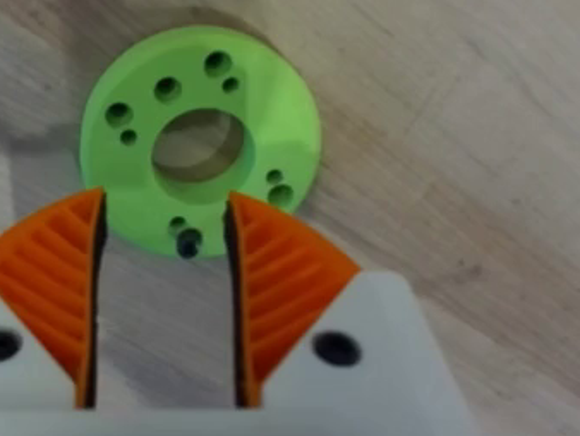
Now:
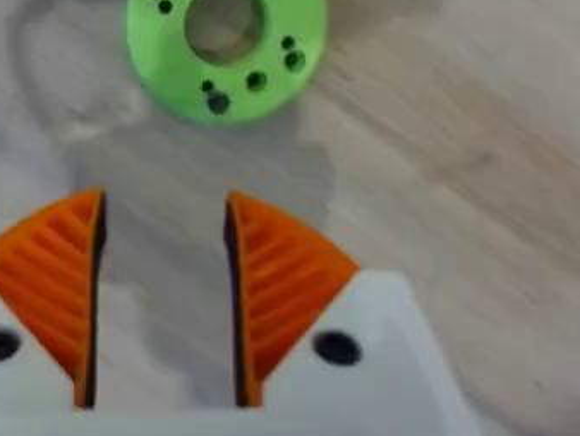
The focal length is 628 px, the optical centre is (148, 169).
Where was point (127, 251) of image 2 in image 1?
hidden
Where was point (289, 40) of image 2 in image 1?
[275, 173]
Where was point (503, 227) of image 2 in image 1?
[483, 335]
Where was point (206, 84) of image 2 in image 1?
[176, 221]
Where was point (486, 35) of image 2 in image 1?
[491, 150]
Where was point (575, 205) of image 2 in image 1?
[558, 312]
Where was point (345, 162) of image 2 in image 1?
hidden
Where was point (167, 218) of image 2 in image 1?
[125, 340]
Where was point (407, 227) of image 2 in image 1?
hidden
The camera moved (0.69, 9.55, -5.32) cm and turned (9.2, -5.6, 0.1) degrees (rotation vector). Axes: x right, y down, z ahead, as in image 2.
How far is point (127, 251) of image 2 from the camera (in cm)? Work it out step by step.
Same point in image 1: hidden, so can't triangulate
Depth by eye ≈ 32.4 cm
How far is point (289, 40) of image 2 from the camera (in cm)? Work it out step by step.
Same point in image 1: (275, 173)
Lens distortion: small
Without the rotation = (275, 173) rotated by (-9.2, 5.6, -0.1) degrees = (343, 276)
Shift in y = 276 - 40 = 236 px
Pixels from centre = 276 - 169 = 107 px
Depth = (focal length * move down - pixels from centre * move ahead) / shift = (628 * 9.55 - 107 * (-5.32)) / 236 = (5997.4 - (-569.24)) / 236 = 6566.64 / 236 = 27.8 cm
